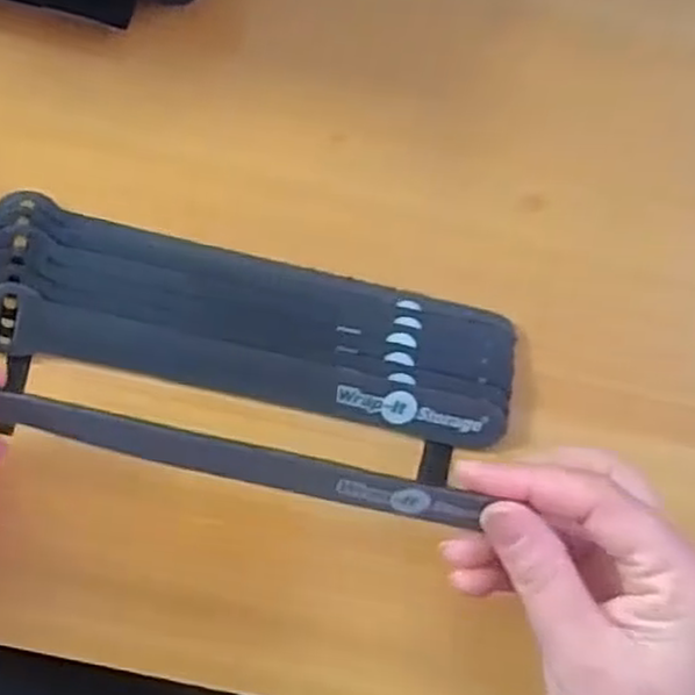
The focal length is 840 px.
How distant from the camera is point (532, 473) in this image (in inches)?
10.82

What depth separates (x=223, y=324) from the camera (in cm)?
32.0

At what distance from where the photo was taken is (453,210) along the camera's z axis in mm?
350

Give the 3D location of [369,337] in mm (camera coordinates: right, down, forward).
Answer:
(7, -3, 322)

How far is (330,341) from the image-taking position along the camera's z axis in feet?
1.05

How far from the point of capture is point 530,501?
0.28 metres

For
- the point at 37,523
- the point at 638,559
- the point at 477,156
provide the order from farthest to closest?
the point at 477,156
the point at 37,523
the point at 638,559

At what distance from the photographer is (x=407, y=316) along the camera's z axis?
1.074 feet

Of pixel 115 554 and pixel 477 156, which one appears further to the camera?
pixel 477 156

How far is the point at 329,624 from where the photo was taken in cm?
32.3

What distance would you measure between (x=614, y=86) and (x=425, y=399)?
5.96 inches

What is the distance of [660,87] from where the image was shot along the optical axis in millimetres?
366

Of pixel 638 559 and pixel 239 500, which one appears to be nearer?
pixel 638 559

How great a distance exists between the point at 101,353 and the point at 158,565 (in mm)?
86

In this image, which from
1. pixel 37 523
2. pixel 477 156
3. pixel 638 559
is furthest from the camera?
pixel 477 156

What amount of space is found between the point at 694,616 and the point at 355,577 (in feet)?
0.38

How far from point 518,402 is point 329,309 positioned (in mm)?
81

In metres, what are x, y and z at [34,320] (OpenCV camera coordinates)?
(-0.117, -0.010, 0.300)

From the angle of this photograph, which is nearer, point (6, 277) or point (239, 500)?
point (6, 277)

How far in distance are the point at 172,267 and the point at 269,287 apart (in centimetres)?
3.8

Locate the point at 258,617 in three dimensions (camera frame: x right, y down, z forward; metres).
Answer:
(-0.035, 0.106, 0.324)

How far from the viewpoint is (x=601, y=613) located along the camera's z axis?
0.912 feet

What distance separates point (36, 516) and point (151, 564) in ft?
0.16
